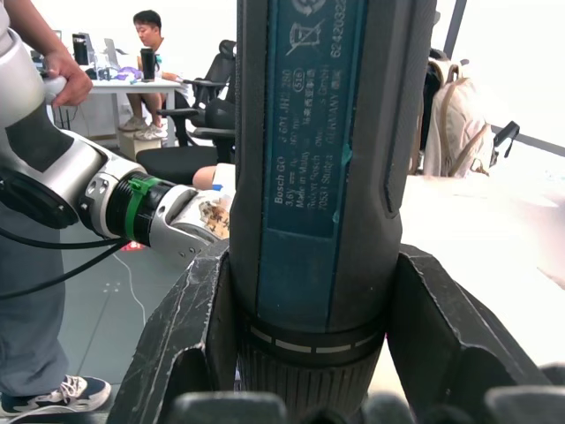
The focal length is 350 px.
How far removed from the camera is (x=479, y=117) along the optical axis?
91.4 cm

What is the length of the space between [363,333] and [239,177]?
0.043 meters

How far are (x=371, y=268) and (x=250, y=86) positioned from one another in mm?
41

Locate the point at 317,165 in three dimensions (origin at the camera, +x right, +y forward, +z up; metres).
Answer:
(0.006, 0.060, 0.007)

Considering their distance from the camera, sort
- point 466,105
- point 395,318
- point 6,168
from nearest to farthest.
point 395,318 < point 6,168 < point 466,105

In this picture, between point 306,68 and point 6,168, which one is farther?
point 6,168

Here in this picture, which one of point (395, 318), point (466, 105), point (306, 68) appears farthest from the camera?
point (466, 105)

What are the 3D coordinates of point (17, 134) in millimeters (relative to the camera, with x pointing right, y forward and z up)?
(-181, 228, 48)

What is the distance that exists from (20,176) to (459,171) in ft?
3.001

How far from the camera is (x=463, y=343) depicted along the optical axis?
0.056 meters

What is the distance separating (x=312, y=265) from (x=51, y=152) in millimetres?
257

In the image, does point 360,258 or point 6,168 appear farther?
point 6,168

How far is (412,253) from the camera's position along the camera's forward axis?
77 millimetres

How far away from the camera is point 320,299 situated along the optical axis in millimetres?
68

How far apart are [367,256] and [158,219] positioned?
0.651ft

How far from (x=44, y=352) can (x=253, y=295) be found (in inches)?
34.57

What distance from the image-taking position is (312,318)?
7.0cm

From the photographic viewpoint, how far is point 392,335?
0.081 metres

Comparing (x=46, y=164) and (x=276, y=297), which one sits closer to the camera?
(x=276, y=297)

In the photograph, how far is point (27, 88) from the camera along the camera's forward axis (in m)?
0.226

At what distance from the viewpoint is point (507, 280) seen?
0.371 metres

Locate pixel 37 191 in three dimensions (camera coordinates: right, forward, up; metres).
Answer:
(-0.177, 0.242, 0.011)

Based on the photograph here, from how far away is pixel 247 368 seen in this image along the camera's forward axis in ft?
0.277
